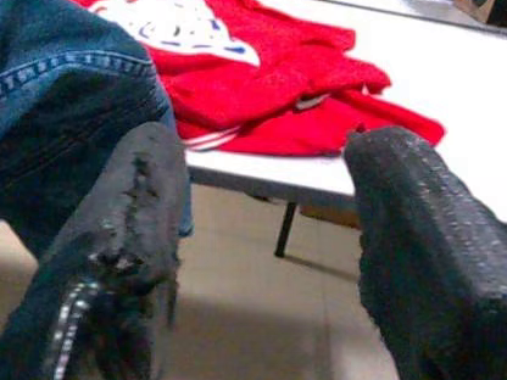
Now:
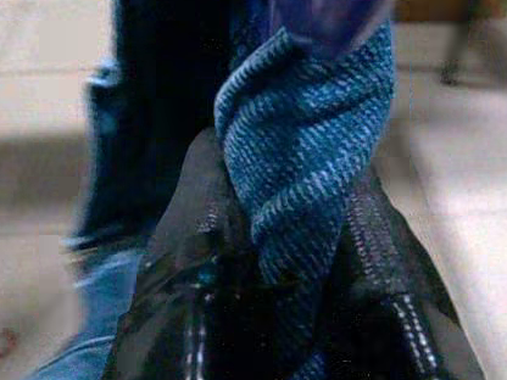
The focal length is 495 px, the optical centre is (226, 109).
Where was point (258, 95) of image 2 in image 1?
moved
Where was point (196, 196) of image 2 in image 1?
on the gripper
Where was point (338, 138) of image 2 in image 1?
moved
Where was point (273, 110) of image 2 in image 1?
moved
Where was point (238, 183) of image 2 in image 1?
moved
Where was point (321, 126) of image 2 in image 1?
moved
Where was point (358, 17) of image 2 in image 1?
moved
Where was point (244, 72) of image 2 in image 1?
moved
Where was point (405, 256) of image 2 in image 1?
on the gripper
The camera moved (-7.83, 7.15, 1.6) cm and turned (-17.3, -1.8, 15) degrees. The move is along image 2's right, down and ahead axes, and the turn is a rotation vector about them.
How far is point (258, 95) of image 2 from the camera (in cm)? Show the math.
In image 1: it moved, so can't triangulate
Depth by eye: about 6.1 cm
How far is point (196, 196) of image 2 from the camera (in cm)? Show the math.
In image 1: it moves with the camera, so can't triangulate
Depth by eye: about 6.7 cm
